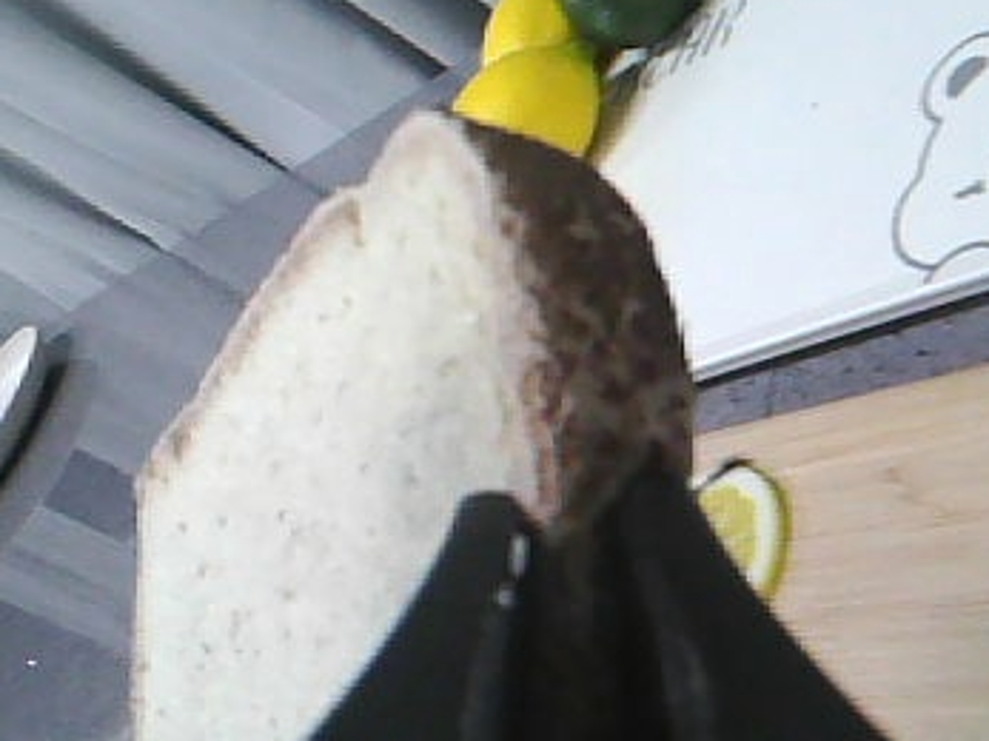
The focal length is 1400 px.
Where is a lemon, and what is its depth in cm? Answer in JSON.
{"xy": [542, 89], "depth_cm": 61.3}
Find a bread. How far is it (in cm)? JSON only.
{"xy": [460, 332], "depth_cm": 14.1}
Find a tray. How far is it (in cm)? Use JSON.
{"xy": [833, 155], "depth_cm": 48.6}
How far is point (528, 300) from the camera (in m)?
0.123
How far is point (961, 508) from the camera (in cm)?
33.5
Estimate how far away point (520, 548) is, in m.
0.101
